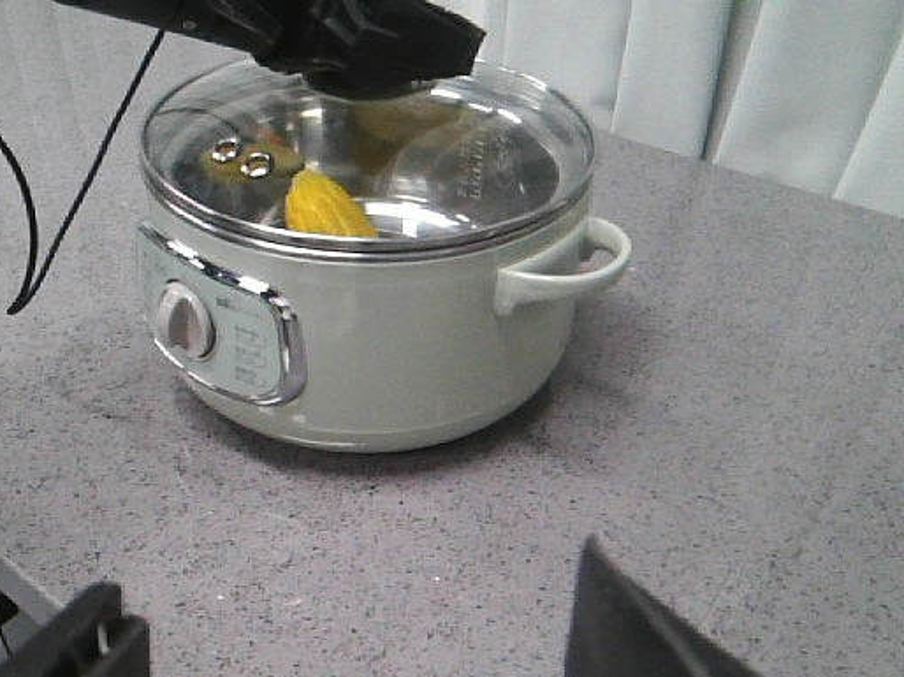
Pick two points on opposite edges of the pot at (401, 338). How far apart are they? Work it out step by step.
True size ≈ 23.5 cm
Opposite edges: (139, 255), (628, 259)
Apparent size = √((628 − 139)² + (259 − 255)²) = 489 px
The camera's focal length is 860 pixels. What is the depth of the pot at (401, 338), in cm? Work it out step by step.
Distance = focal length × true size ÷ apparent size = 860 × 23.5 ÷ 489 = 41.3 cm
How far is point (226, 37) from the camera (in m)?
0.408
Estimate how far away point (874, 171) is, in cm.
66.5
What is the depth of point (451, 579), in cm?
40.9
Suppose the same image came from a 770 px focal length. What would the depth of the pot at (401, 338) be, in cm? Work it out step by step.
Distance = focal length × true size ÷ apparent size = 770 × 23.5 ÷ 489 = 37.0 cm
